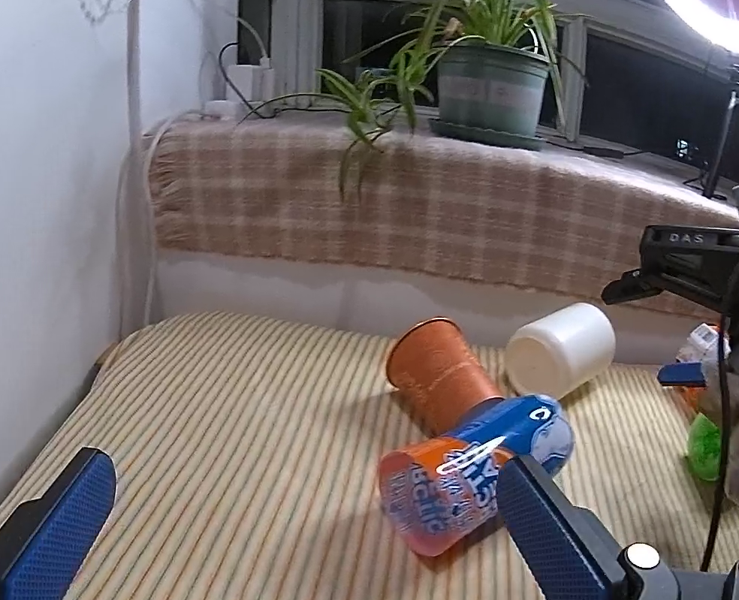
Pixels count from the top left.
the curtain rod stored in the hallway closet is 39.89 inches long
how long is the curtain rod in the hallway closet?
39.89 inches
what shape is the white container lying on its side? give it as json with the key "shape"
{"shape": "cylinder"}
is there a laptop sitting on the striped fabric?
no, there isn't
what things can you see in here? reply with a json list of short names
["potted plant", "plaid blanket", "striped fabric", "orange-brown cup", "white container", "blue and orange bottle or cup", "window", "gripper jaws", "cables", "lamp"]
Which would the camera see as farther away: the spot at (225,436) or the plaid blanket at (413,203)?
the plaid blanket
